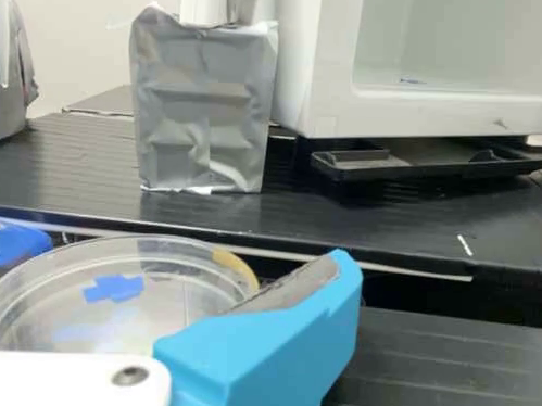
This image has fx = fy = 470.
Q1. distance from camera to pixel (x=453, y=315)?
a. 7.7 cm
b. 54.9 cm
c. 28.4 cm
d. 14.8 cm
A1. c

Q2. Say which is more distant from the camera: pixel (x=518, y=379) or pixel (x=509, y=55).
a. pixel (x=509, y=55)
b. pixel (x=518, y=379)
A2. a

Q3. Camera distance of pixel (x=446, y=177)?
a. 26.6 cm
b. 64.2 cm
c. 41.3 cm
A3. c

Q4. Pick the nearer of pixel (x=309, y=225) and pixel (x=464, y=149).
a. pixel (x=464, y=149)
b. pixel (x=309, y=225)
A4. b

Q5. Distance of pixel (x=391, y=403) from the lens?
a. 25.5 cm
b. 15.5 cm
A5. b

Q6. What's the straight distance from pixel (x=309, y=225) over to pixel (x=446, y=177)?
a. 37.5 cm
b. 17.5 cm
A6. b

